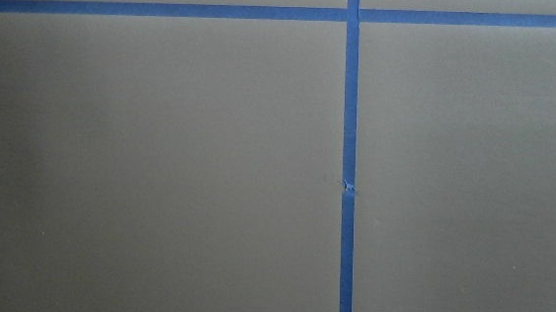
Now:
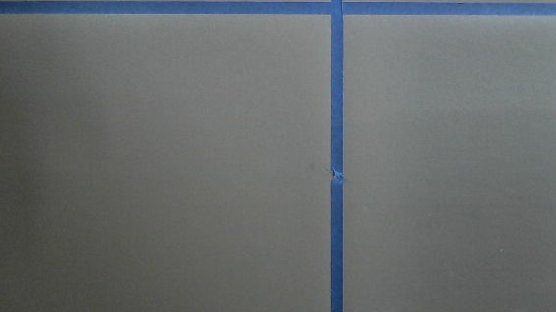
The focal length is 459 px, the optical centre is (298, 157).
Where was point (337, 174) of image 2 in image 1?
[349, 186]
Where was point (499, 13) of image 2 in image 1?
[519, 24]
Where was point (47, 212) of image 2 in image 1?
[50, 219]
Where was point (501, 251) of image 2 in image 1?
[513, 267]
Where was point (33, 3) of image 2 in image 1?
[37, 2]
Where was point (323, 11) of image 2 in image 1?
[339, 18]
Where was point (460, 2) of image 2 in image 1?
[480, 12]
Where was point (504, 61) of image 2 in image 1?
[523, 74]
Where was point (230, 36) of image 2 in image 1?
[242, 41]
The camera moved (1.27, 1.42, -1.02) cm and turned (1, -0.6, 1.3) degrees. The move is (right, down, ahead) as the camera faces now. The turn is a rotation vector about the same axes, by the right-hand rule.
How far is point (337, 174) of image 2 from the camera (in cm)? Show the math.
In image 1: (349, 186)
Lens distortion: small
With the camera's turn undone = (349, 186) rotated by (-1, 0.6, -1.3) degrees = (355, 193)
Parallax in y = 193 - 174 = 19 px
Pixels from centre = 193 - 157 = 36 px
Depth = (focal length * move down - pixels from centre * move ahead) / parallax = (459 * 1.42 - 36 * (-1.02)) / 19 = (651.78 - (-36.72)) / 19 = 688.5 / 19 = 36.2 cm
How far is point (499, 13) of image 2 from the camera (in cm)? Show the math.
In image 1: (519, 24)
Lens distortion: small
With the camera's turn undone = (519, 24) rotated by (-1, 0.6, -1.3) degrees = (521, 27)
Parallax in x = 521 - 499 = 22 px
Pixels from centre = 521 - 298 = 223 px
Depth = (focal length * move right - pixels from centre * move ahead) / parallax = (459 * 1.27 - 223 * (-1.02)) / 22 = (582.93 - (-227.46)) / 22 = 810.39 / 22 = 36.8 cm
